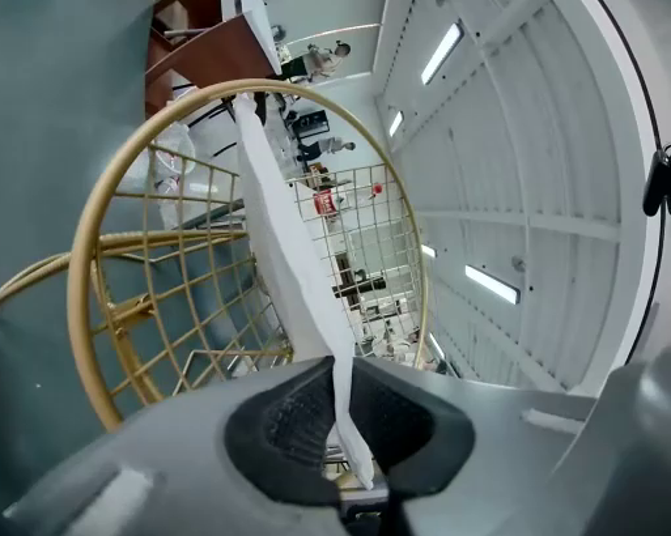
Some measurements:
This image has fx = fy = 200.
The distance between the lens and the point at column 462, row 238 is 3.3 m.
In this image, the depth of the point at column 446, row 258 is roughly 4.2 m.
Of the point at column 450, row 135 and the point at column 438, row 229, the one with the larger depth is the point at column 438, row 229.
The point at column 467, row 173 and the point at column 438, row 229 sit about 1.8 m from each other.
The photo places the point at column 429, row 120 at a depth of 3.0 m.
Looking through the camera, the point at column 467, row 173 is about 2.5 m away.
From the lens, the point at column 169, row 182 is about 0.8 m away.
